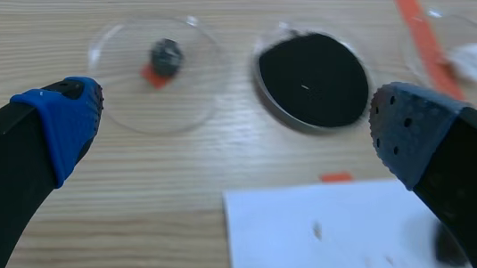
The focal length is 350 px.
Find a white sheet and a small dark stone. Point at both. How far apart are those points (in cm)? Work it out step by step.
White sheet: pixel (373, 252), depth ≈ 19.6 cm
Small dark stone: pixel (167, 56), depth ≈ 21.5 cm
Difference across the image ≈ 16.3 cm
Depth difference = 21.5 - 19.6 = 1.9 cm
Distance = sqrt(difference across the image^2 + depth difference^2) = sqrt(16.3^2 + 1.9^2) = 16.4 cm
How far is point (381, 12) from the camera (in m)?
0.285
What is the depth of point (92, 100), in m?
0.111
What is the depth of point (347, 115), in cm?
23.1
